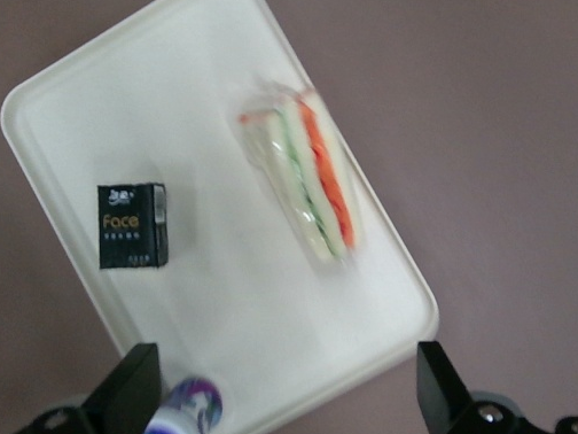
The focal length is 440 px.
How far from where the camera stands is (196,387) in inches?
15.61

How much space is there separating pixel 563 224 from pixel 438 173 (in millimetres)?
116

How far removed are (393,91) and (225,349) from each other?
27.6cm

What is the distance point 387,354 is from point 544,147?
0.744 ft

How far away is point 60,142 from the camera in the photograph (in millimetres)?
423

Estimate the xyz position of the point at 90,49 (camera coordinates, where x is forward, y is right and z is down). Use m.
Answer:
(0.416, -0.185, -0.156)

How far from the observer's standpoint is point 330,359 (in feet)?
1.295

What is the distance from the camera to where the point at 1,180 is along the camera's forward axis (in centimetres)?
43.3

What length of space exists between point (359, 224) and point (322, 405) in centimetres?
16.5

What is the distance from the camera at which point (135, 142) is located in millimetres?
414

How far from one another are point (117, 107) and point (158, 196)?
3.83 inches

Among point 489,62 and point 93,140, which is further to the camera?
point 93,140

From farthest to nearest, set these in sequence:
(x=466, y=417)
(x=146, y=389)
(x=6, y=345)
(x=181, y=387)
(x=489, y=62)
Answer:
(x=6, y=345) > (x=181, y=387) > (x=489, y=62) > (x=146, y=389) > (x=466, y=417)

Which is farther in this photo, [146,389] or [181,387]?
[181,387]

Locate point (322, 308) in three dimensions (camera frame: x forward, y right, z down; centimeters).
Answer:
(39.4, 3.1, 8.0)

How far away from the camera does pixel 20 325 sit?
435mm

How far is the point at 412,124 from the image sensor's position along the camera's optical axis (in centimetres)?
38.1

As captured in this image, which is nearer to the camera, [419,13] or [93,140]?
[419,13]

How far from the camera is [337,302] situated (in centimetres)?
39.2

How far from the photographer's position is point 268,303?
401 mm

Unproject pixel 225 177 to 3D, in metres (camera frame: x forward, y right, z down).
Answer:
(0.403, -0.057, -0.036)

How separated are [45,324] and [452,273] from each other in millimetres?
376

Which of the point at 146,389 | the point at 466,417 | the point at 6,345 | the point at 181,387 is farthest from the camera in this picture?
the point at 6,345
